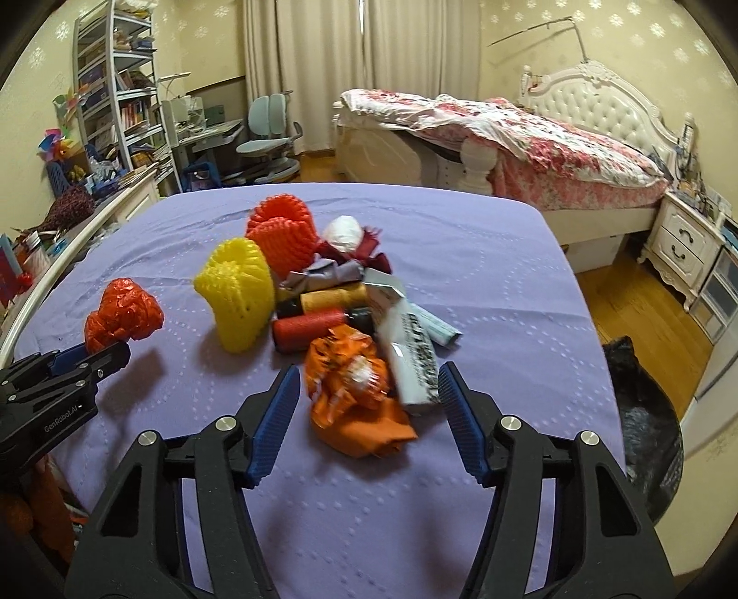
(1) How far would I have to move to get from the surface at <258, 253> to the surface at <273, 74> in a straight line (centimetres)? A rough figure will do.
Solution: Looks like 282 cm.
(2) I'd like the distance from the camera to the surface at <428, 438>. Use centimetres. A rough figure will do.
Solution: Somewhere near 14 cm.
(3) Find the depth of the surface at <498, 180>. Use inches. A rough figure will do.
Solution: Around 25 in.
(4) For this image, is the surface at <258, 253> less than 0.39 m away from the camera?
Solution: yes
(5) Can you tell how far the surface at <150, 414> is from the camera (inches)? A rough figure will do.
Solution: Estimated at 6 in.
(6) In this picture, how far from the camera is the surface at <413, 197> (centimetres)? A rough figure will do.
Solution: Maybe 38 cm.
